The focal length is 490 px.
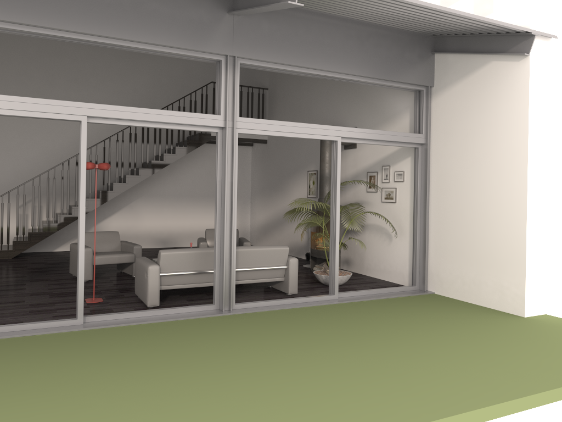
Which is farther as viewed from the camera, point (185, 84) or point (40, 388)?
point (185, 84)

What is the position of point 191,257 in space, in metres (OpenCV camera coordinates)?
(-1.14, 0.83, 6.17)

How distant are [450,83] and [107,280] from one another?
6.03 m

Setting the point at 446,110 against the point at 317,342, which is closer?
the point at 317,342

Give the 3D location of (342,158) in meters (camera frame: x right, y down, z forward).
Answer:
(1.18, -0.65, 9.40)

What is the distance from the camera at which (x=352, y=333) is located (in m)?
5.07

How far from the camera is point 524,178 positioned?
19.4 feet

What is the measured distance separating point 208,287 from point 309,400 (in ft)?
13.5

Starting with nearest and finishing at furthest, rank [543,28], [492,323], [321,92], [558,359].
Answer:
1. [558,359]
2. [492,323]
3. [543,28]
4. [321,92]

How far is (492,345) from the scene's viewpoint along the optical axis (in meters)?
4.73

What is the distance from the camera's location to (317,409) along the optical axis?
10.8 ft

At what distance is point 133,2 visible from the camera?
208 inches

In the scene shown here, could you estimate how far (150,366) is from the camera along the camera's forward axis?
13.1ft

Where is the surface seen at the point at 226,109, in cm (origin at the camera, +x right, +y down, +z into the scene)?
(-65, -99, 580)

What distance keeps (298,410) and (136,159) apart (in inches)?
343

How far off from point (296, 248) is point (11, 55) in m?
8.15

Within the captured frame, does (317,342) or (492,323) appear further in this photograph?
(492,323)

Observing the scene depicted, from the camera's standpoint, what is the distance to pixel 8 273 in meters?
8.19

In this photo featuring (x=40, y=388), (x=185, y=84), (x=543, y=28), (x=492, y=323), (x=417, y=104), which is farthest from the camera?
(x=185, y=84)

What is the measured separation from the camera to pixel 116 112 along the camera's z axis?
5258 mm

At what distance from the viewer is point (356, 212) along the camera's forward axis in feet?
27.8

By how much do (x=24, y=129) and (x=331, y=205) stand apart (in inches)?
306

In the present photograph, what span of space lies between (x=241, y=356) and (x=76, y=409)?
4.84ft
